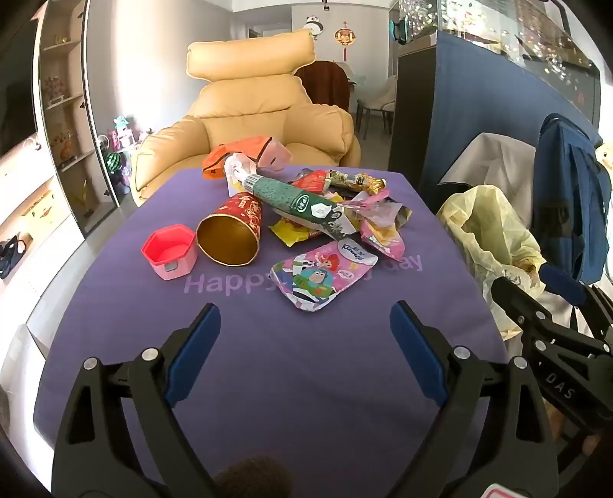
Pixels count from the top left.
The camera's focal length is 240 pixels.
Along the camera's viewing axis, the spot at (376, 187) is thirty-four centimetres out.
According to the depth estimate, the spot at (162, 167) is sixty centimetres from the camera.
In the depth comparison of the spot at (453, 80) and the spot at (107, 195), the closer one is the spot at (453, 80).
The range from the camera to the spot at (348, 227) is twenty-five centimetres.
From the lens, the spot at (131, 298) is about twenty-one centimetres away.
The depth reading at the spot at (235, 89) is ninety centimetres.
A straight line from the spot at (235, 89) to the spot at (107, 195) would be one hundred thirty-nine centimetres long.
